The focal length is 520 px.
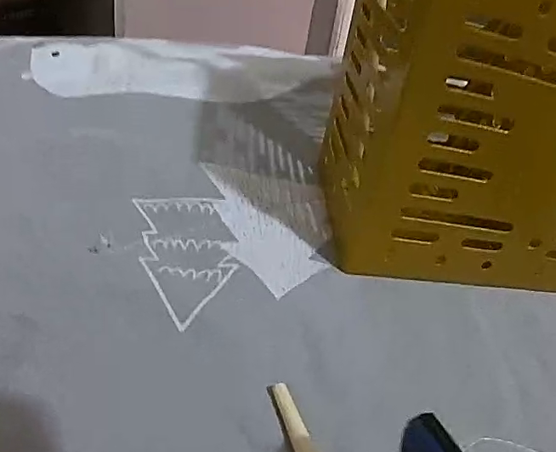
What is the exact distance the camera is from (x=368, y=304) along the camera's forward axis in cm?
19.2

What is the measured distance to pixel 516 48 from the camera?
0.474ft

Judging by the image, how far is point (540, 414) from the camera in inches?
6.60

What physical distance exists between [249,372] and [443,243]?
0.09 metres

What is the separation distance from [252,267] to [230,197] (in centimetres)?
3.9

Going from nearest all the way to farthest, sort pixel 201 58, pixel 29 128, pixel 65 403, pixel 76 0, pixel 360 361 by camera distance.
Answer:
1. pixel 65 403
2. pixel 360 361
3. pixel 29 128
4. pixel 201 58
5. pixel 76 0

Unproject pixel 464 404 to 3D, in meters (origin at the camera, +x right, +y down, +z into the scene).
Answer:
(0.066, 0.059, 0.166)

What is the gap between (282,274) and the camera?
0.634ft

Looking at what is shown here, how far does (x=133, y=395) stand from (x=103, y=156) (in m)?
0.12

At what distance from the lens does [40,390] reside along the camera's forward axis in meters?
0.14

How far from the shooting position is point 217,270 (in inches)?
7.41

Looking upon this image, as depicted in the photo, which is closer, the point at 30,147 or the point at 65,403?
the point at 65,403

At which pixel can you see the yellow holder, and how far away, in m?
(512, 117), 0.161 m

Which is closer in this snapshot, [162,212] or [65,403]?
[65,403]

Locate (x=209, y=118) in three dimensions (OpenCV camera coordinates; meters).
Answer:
(-0.033, -0.054, 0.259)

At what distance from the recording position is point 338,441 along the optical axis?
148 mm

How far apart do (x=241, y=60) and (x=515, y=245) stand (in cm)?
19.1

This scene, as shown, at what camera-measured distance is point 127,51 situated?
29.4 cm
